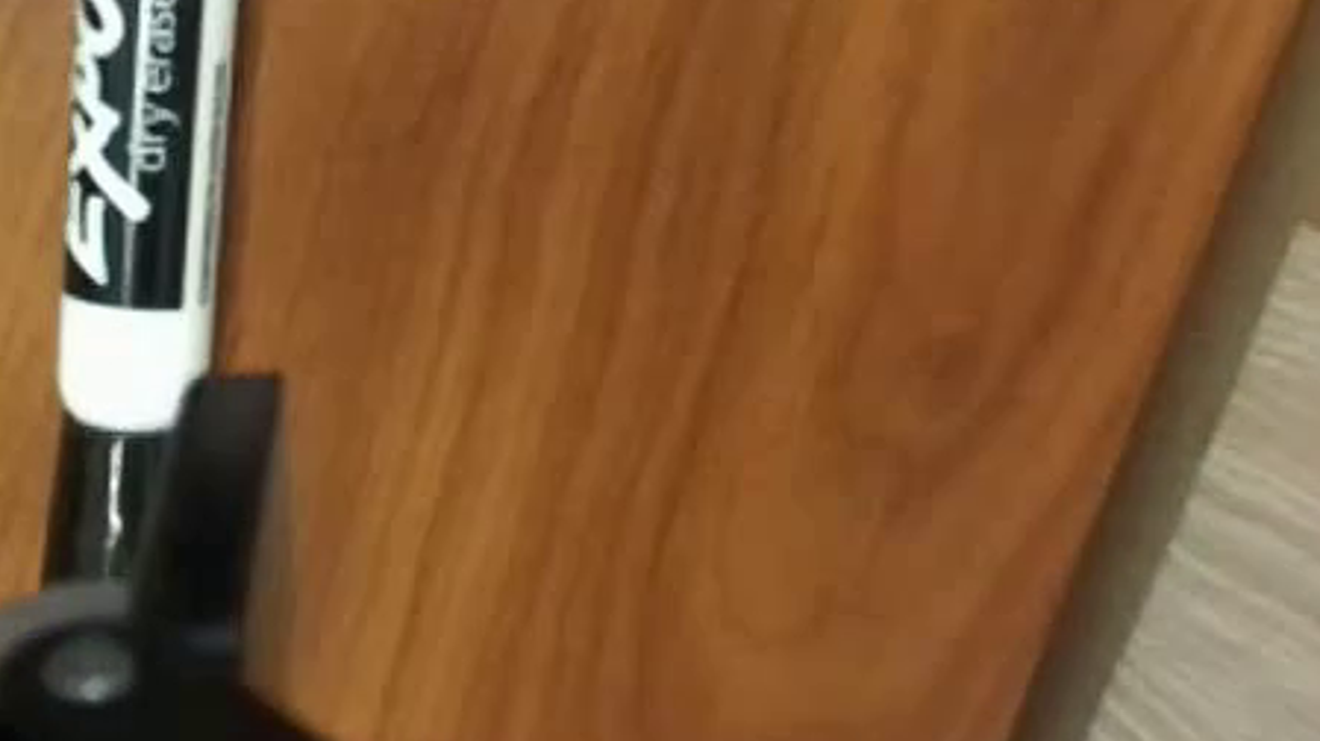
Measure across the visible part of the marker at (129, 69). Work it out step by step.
True size ≈ 1.8 cm
Edges: (70, 64), (234, 78)
Size in the image = √((234 - 70)² + (78 - 64)²) = 165 px
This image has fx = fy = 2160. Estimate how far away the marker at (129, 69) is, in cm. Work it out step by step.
Distance = focal length × true size / size in the image = 2160 × 1.8 / 165 = 23.6 cm
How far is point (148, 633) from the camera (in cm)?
11.9
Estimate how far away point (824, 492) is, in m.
0.265
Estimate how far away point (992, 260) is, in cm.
26.3
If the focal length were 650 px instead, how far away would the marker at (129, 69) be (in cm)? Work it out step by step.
Distance = focal length × true size / size in the image = 650 × 1.8 / 165 = 7.1 cm
